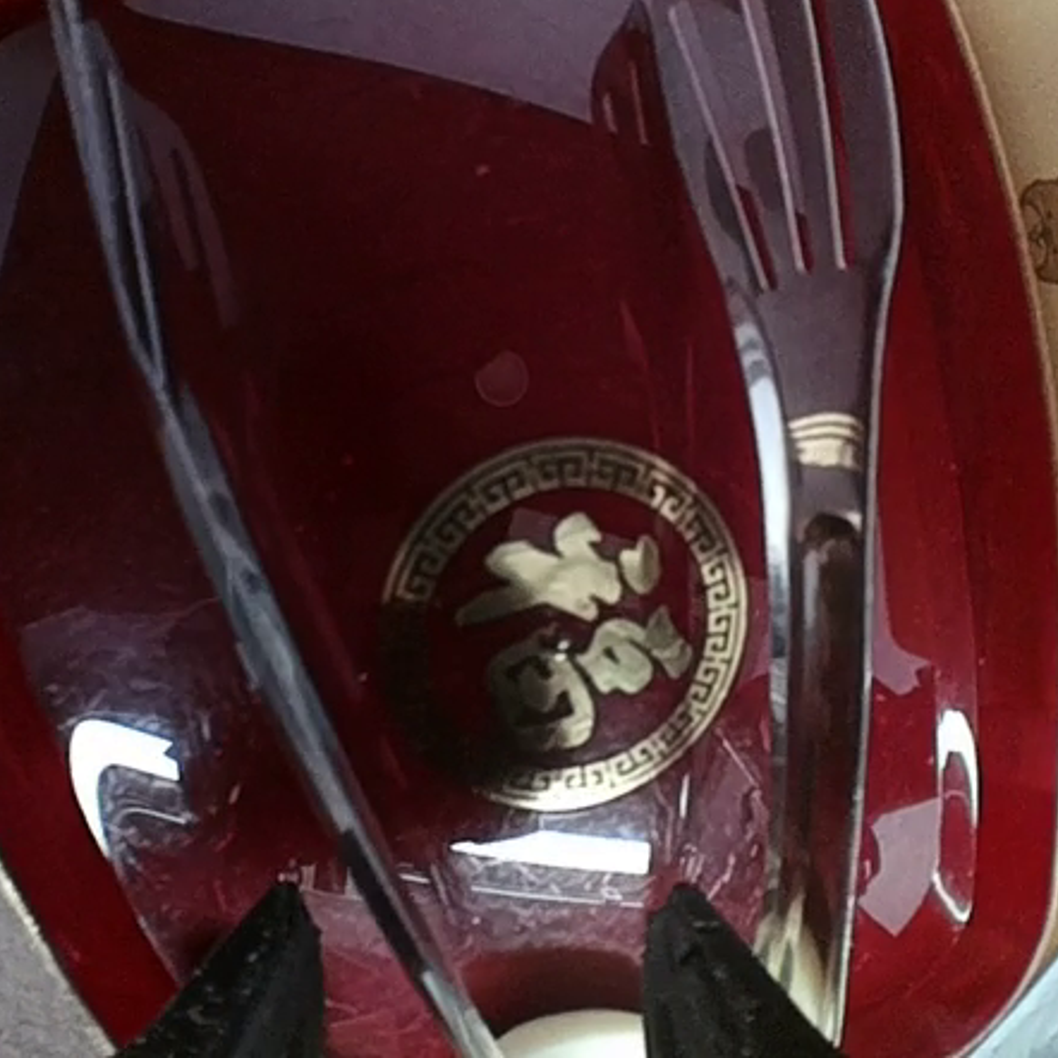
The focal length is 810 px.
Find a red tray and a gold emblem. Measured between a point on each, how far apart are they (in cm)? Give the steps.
Red tray: pixel (455, 350), depth: about 10.6 cm
Gold emblem: pixel (566, 590), depth: about 11.2 cm
Difference in the image plane: about 3.6 cm
Depth difference = 11.2 - 10.6 = 0.6 cm
Straight-line distance = sqrt(difference in the image plane^2 + depth difference^2) = sqrt(3.6^2 + 0.6^2) = 3.6 cm
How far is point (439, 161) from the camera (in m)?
0.102
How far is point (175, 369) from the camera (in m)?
0.100
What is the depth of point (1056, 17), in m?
0.088
